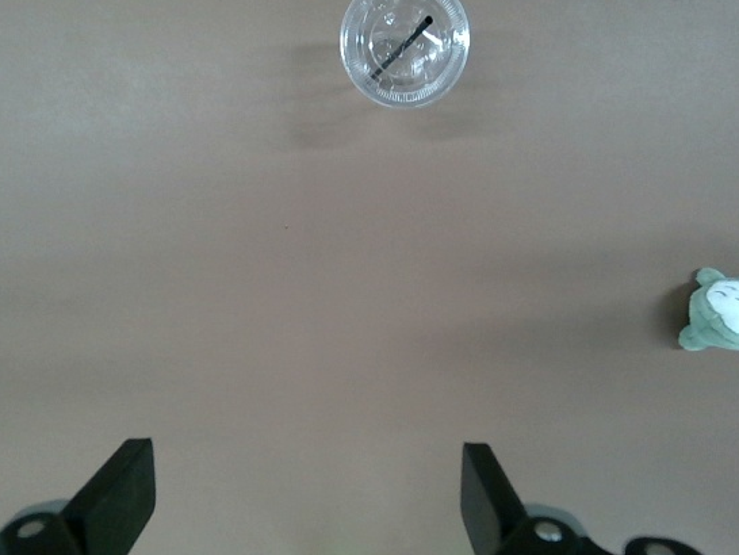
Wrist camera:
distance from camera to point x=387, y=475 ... 64.7 centimeters
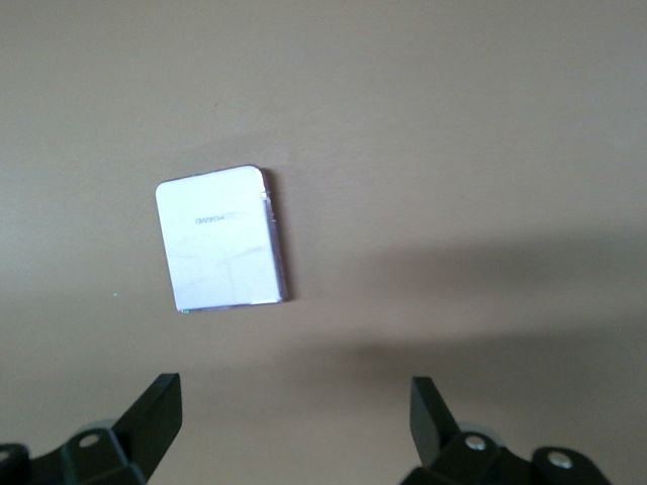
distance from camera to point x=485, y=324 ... 23.3 centimeters
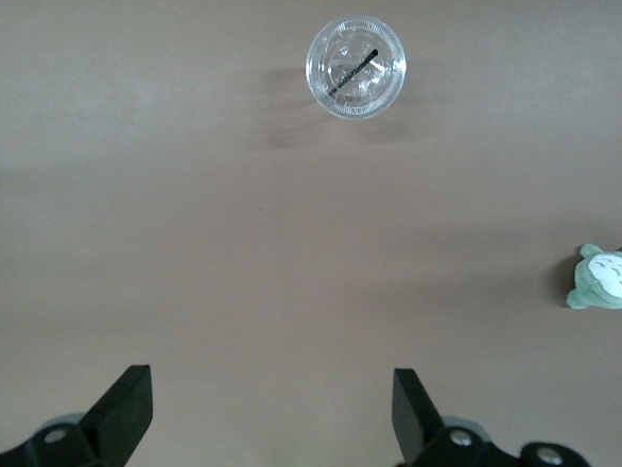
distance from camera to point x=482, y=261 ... 59.4 centimeters
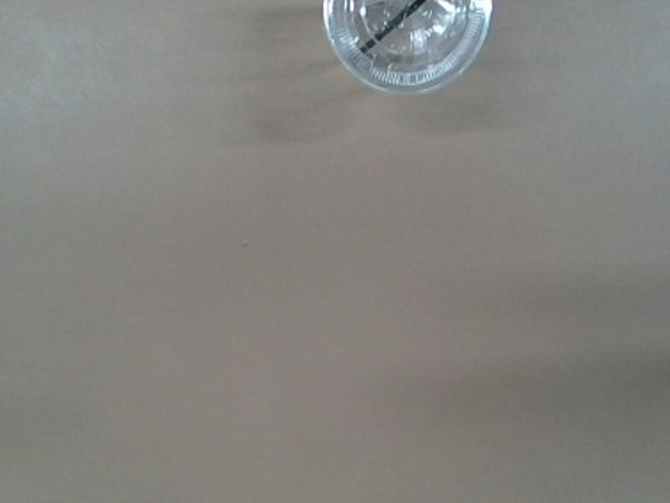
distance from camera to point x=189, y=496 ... 61.0 centimeters
